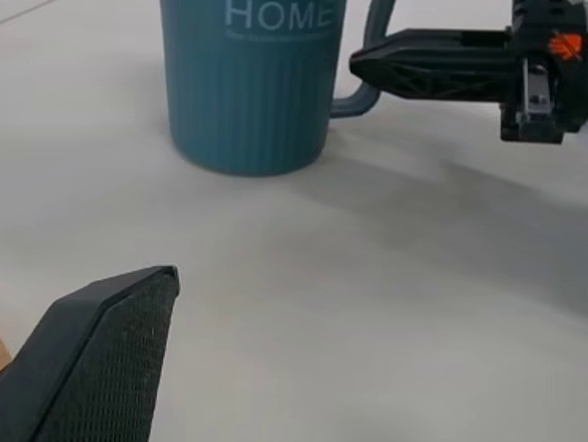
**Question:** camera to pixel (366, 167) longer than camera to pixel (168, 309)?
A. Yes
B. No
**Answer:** A. Yes

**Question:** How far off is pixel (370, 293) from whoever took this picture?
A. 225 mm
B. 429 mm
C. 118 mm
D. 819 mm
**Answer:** A. 225 mm

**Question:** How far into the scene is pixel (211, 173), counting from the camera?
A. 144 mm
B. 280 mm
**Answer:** B. 280 mm

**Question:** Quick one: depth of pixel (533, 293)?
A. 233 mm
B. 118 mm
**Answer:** A. 233 mm

